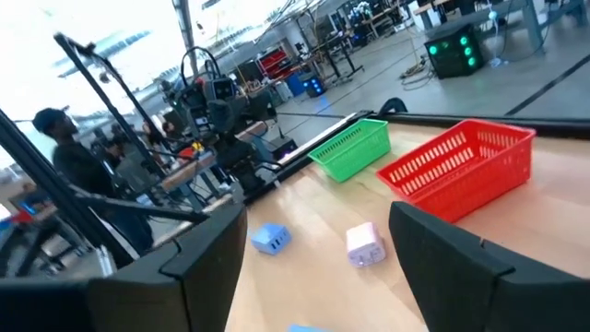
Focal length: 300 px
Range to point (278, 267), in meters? I'd estimate 0.449 m.
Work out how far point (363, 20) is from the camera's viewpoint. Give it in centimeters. The camera is 498.0 cm from point (363, 20).
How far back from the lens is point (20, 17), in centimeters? 315.3 cm, roughly.
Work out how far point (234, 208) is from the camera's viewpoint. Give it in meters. Around 0.097 m.
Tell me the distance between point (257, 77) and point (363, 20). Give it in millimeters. Looks like 2009 mm.
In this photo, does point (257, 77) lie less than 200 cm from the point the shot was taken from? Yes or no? No.
